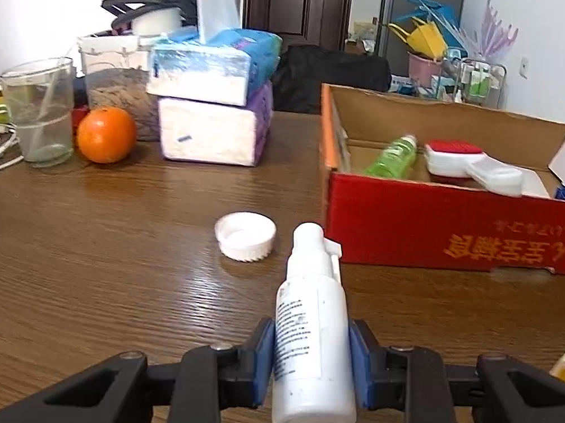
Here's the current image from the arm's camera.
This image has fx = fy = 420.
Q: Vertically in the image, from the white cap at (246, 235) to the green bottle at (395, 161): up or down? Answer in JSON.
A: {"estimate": "up"}
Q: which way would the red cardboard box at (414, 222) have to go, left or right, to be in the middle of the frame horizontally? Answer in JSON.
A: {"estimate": "left"}
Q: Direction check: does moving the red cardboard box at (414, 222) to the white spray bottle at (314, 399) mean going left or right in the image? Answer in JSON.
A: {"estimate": "left"}
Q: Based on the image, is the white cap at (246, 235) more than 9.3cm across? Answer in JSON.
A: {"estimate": false}
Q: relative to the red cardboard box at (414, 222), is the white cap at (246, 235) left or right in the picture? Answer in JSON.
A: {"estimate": "left"}
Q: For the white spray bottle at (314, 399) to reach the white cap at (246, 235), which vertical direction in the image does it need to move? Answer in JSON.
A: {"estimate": "up"}
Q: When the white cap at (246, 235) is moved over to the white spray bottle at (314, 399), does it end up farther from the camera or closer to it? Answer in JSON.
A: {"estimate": "closer"}
